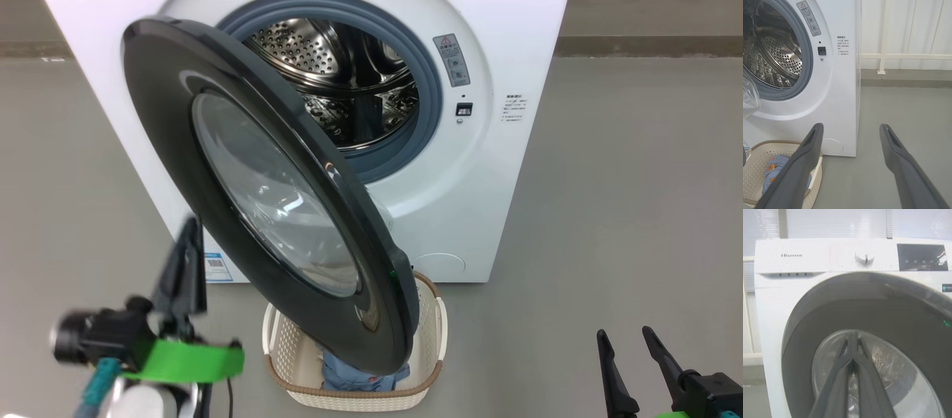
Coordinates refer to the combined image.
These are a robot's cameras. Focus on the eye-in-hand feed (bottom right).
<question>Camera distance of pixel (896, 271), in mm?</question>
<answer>369 millimeters</answer>
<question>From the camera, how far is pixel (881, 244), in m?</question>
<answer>0.363 meters</answer>
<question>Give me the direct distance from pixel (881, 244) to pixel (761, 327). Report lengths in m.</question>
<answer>0.372 meters</answer>
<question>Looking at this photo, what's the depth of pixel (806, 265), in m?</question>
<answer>0.359 meters</answer>
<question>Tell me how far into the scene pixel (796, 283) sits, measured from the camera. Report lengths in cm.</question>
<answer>36.3 centimeters</answer>
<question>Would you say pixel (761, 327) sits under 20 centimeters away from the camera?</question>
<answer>no</answer>
